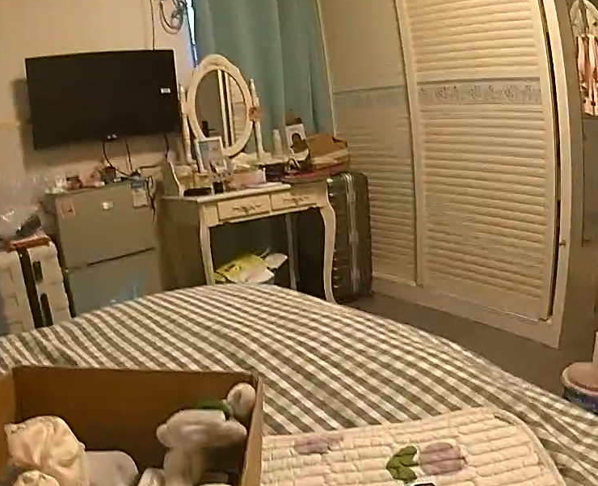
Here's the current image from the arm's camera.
**nearer the camera? the wardrobe at pixel (473, 110) or the drink cup at pixel (591, 388)**
drink cup

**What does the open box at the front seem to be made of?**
Brown cardboard

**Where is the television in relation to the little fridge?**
The television is on the wall above the little fridge.

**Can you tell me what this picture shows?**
It shows a bedroom with a checked bedspread and an open box of soft-looking items in front, and a wall-mounted TV, a small fridge, a dressing table with an oval mirror, a suitcase and a slatted wardrobe behind.

**What's the spatial distance between the drink cup at pixel (591, 388) and pixel (183, 362)? In metres, please. Leave out the unit.**
0.53

